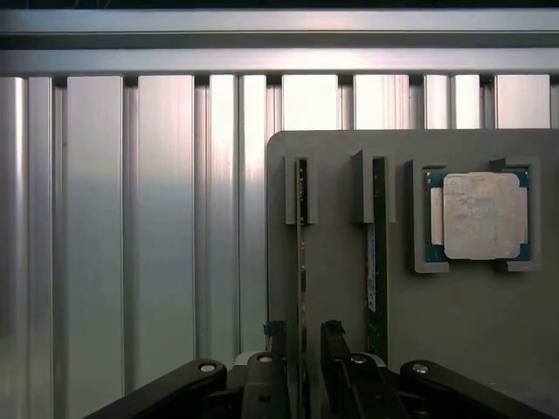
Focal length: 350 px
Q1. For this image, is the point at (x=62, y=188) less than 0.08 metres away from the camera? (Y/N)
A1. N

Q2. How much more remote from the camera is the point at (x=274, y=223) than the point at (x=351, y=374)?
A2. 0.092 metres

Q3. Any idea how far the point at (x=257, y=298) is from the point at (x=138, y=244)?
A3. 0.072 metres

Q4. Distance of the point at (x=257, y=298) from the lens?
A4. 0.188 metres

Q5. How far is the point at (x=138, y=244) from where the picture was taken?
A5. 0.189 metres

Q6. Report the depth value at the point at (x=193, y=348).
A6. 0.187 metres

